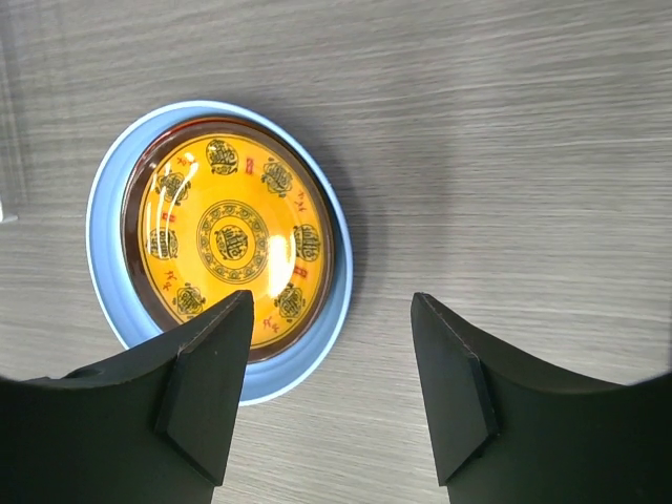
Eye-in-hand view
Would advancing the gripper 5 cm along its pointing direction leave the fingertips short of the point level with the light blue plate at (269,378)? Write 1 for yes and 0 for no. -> 0
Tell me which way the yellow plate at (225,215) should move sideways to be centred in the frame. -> right
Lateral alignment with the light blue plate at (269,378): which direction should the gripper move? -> left
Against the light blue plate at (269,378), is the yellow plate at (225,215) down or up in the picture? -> up
